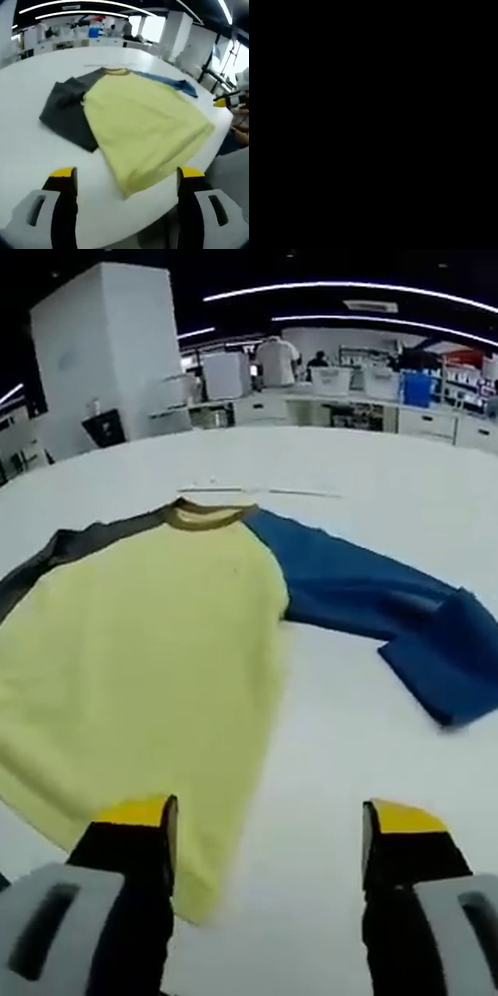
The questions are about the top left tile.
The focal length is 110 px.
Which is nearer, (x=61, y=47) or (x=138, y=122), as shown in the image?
(x=138, y=122)

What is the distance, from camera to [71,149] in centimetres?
17.4

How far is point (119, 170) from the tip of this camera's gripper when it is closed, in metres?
0.043

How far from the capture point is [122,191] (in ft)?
0.469

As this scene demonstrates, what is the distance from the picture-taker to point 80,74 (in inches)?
14.67

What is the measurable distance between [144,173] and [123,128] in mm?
100

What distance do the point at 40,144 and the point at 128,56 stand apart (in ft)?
2.562

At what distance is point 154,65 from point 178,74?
179 mm

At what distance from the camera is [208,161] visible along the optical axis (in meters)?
0.200

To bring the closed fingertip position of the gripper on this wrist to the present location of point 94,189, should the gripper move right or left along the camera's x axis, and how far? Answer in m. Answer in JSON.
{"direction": "left", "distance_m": 0.043}

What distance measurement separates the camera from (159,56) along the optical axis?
2247mm

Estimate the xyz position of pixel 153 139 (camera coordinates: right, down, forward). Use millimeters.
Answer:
(58, 31, 216)

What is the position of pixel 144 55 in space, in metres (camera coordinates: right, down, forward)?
(0.186, -0.633, 0.857)

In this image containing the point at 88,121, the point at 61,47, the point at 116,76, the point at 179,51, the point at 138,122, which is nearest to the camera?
the point at 88,121

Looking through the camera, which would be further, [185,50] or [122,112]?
[185,50]

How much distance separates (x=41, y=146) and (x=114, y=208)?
0.167m

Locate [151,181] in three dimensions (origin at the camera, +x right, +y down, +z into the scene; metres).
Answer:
(0.044, 0.093, 0.160)

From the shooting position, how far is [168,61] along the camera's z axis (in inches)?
125.23

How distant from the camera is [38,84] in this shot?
0.964 ft

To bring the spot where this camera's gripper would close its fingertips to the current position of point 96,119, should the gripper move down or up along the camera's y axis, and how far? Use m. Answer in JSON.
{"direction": "up", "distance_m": 0.057}

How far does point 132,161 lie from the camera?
0.576 ft

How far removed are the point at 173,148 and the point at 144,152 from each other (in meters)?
0.070

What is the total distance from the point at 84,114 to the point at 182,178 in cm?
21.5

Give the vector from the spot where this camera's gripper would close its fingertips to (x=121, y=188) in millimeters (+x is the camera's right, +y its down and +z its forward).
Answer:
(-3, 46, 19)

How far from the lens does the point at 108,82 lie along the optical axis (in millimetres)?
343

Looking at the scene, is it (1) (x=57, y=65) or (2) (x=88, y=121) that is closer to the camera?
(2) (x=88, y=121)

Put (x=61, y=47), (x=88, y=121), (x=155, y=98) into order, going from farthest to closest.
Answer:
1. (x=61, y=47)
2. (x=155, y=98)
3. (x=88, y=121)
